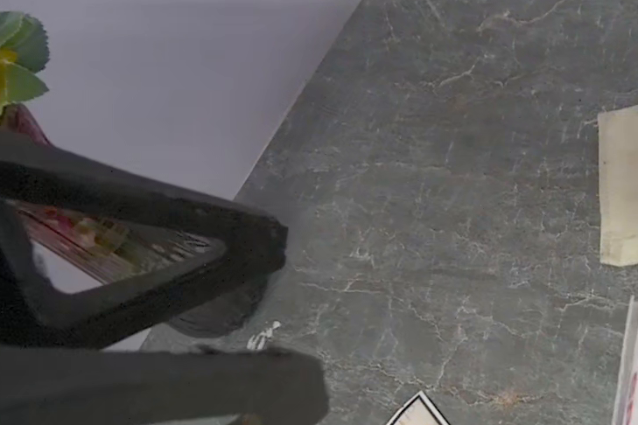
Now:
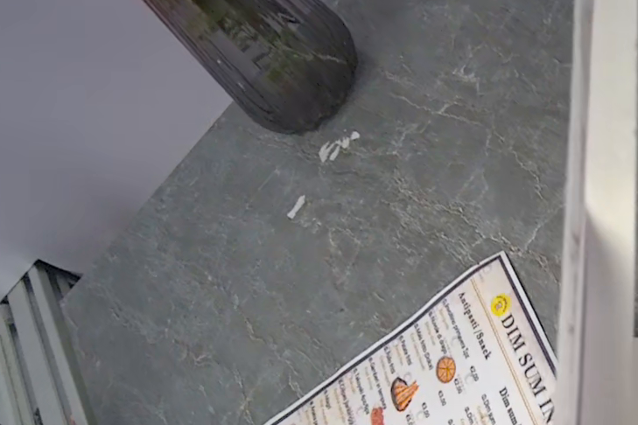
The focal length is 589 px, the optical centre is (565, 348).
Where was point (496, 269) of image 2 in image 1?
[418, 407]
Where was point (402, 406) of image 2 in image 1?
out of view
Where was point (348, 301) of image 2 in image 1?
out of view
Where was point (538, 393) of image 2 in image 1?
out of view
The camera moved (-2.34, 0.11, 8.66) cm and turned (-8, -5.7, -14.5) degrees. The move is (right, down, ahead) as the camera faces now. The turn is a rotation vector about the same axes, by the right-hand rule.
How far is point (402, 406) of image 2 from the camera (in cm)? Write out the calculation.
In image 1: out of view, so can't triangulate
Estimated depth ~ 35.7 cm
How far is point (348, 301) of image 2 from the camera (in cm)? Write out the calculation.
In image 1: out of view, so can't triangulate
Estimated depth ~ 39.9 cm
